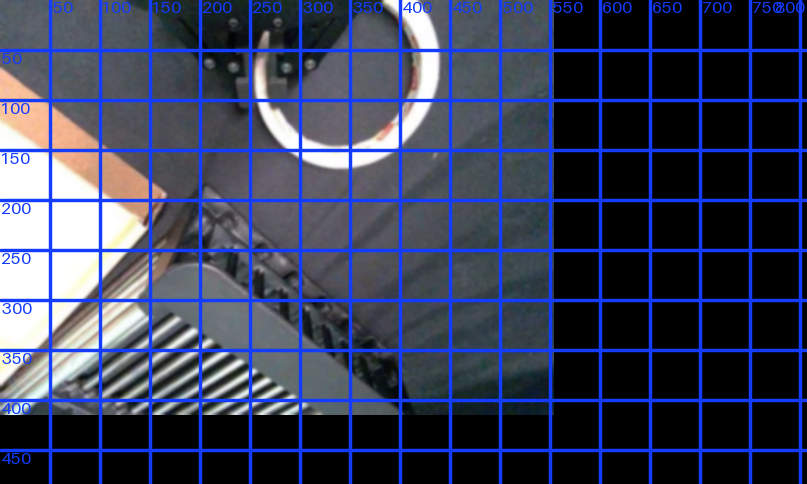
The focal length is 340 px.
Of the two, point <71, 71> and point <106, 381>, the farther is point <106, 381>.
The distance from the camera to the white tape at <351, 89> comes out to 18cm.
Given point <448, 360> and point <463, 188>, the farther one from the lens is point <448, 360>.
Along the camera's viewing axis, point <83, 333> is 19cm out.
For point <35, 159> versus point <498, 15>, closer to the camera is point <498, 15>.
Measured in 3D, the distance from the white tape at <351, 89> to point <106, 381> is 31cm.
